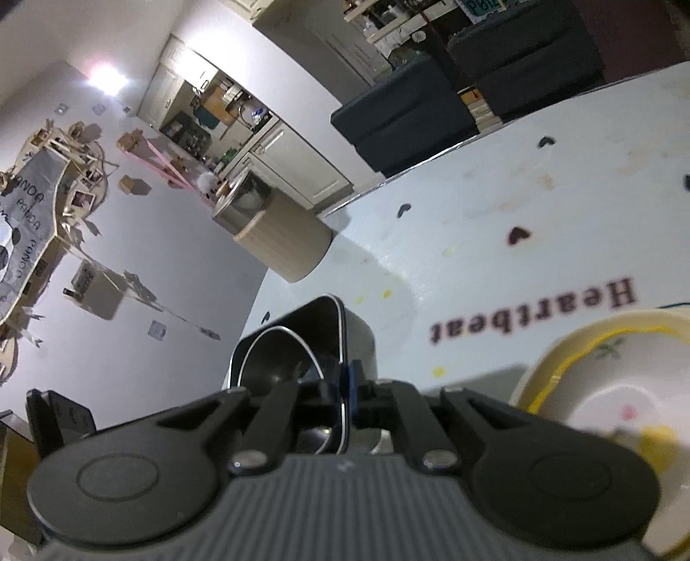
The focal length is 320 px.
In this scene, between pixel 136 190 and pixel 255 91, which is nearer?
pixel 136 190

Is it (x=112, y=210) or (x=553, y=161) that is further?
(x=112, y=210)

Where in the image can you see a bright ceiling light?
(105, 77)

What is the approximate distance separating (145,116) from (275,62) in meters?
1.38

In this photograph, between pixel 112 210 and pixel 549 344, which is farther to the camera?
pixel 112 210

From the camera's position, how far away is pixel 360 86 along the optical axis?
1.93 meters

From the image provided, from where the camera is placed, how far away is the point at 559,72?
485 millimetres

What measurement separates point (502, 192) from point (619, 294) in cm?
20.1

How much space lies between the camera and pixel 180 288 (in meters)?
1.09

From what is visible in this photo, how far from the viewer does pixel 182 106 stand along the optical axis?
7.176 ft

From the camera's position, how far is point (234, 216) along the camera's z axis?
1.624ft

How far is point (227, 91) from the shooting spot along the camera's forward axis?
75.06 inches

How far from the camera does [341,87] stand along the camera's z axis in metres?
1.78

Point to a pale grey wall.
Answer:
(142, 241)

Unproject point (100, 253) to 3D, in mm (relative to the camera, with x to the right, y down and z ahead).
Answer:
(-906, -148, 905)

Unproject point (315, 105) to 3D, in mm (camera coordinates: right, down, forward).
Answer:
(-209, -1196, 1775)

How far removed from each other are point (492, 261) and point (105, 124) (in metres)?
1.48

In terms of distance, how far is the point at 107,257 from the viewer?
92.2cm

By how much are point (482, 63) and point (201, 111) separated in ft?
8.57
